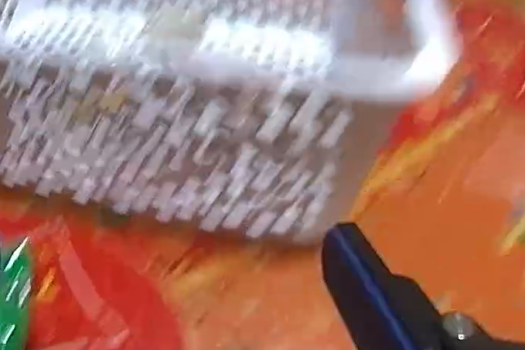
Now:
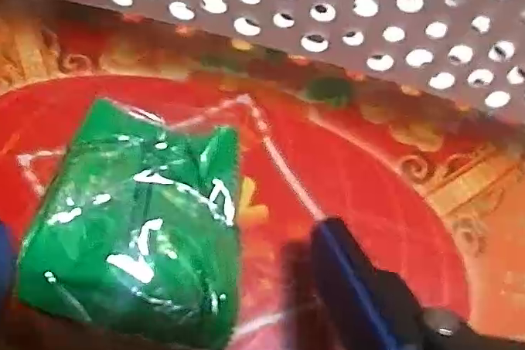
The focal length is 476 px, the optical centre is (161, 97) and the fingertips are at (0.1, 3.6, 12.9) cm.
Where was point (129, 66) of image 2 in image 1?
out of view
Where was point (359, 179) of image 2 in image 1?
[116, 277]
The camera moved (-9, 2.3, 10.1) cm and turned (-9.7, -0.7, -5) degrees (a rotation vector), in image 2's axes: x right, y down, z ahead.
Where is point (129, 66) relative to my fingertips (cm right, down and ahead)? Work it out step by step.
Same point in image 1: out of view, so can't triangulate
Depth by eye ≈ 17.6 cm
Right of the camera = (x − centre x) × depth / focal length = (129 − 161) × 17.6 / 476 = -1.2 cm
Down from the camera = (y − centre y) × depth / focal length = (66 − 97) × 17.6 / 476 = -1.1 cm
From the fingertips = (right, down, depth) − fingertips = (-1.2, -1.1, 17.6) − (0.1, 3.6, 12.9) = (-1.3, -4.7, 4.7) cm
Is that point where the fingertips would close? no
